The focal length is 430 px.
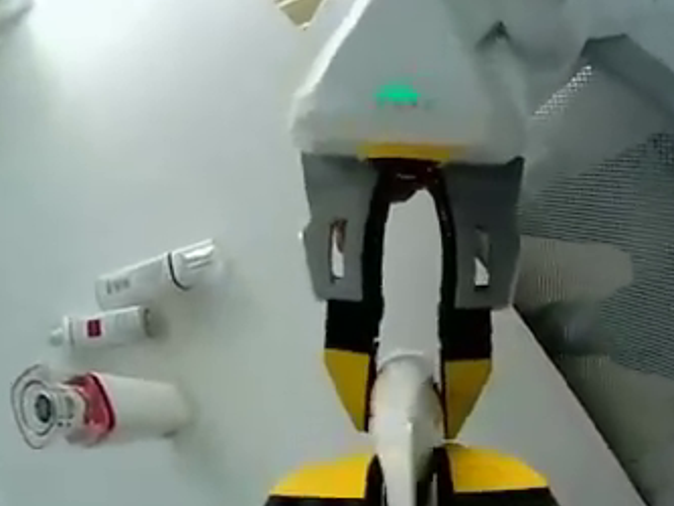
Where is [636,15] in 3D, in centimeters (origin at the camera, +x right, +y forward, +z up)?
(18.4, 19.2, 15.6)

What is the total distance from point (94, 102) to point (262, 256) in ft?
1.058

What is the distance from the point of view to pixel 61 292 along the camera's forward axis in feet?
1.197

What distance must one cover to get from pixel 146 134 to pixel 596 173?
434 millimetres

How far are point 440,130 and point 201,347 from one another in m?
0.294

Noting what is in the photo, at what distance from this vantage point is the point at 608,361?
1.060 feet

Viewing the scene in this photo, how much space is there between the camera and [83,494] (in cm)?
29.7

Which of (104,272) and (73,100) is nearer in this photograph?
(104,272)

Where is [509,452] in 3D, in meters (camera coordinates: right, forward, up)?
(0.129, 0.287, -0.157)

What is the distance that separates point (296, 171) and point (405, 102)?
0.293m

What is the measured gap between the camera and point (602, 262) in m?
0.311

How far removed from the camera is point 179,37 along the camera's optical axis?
47.2cm

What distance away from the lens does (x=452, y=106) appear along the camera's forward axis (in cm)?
9.7

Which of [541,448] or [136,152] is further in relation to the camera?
[136,152]

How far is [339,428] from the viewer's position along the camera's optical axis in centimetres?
30.6

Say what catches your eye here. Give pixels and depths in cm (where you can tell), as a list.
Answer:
- table [57, 134]: 43.8 cm
- tube [405, 438]
- pump bottle [98, 405]: 20.1 cm

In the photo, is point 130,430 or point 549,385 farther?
point 549,385

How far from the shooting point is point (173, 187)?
15.38 inches
